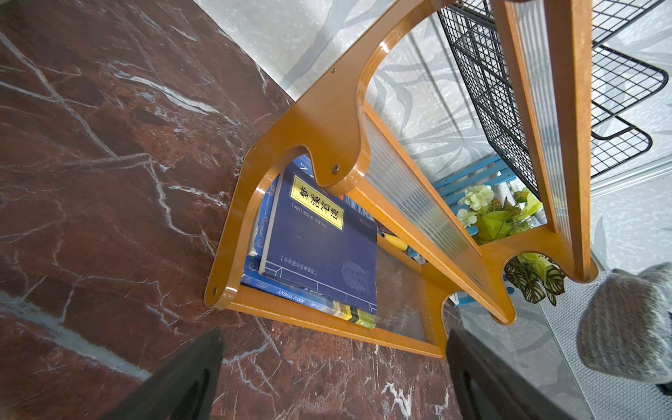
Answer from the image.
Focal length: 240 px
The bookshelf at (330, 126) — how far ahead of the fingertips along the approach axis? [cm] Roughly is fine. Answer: About 12 cm, forward only.
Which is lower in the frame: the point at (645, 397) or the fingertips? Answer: In the frame, the point at (645, 397) appears lower than the fingertips.
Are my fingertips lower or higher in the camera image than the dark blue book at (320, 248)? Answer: In the camera image, the fingertips appear lower than the dark blue book at (320, 248).
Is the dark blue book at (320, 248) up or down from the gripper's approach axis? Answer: Move the gripper down.
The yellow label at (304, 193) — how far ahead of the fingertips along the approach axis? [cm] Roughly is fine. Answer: About 20 cm, forward only.
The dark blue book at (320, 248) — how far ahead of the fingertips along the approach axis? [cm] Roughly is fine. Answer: About 17 cm, forward only.
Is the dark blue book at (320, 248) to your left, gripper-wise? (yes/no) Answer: Yes
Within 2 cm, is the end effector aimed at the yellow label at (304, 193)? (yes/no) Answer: No
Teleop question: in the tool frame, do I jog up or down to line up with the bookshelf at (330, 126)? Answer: The gripper should go up.
